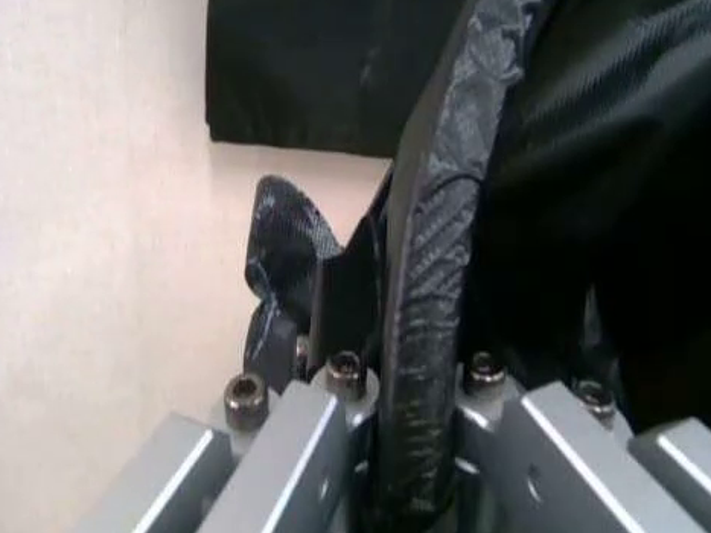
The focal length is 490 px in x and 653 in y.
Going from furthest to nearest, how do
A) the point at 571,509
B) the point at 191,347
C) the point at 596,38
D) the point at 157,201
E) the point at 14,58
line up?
the point at 191,347, the point at 157,201, the point at 14,58, the point at 596,38, the point at 571,509

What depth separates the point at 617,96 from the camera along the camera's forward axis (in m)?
0.105

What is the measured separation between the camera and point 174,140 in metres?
0.280

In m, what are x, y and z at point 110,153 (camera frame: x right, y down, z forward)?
(-0.139, -0.048, 0.273)

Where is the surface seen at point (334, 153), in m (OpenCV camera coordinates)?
(-0.013, -0.051, 0.292)

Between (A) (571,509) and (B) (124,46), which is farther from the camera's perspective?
(B) (124,46)

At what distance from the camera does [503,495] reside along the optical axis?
0.291 feet

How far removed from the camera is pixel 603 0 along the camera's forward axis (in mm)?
102

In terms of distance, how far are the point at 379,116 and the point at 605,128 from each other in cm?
17.8

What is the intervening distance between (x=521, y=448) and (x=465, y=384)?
0.054 ft

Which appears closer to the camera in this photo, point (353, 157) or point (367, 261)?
point (367, 261)

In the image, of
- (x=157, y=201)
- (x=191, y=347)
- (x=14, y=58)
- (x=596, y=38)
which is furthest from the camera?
(x=191, y=347)

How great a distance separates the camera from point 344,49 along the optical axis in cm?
25.4

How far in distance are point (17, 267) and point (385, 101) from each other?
0.231 metres

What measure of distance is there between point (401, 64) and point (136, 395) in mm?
253

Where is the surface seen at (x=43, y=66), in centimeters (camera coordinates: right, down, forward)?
(-16.0, -7.7, 24.5)

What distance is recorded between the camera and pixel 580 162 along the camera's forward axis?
111 millimetres

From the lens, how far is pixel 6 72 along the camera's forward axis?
24.2cm

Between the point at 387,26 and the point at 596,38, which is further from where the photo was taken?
the point at 387,26

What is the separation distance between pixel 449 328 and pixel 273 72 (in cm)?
19.3

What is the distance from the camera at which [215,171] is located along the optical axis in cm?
29.5

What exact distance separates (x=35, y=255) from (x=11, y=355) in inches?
2.49

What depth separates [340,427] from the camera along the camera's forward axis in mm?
86
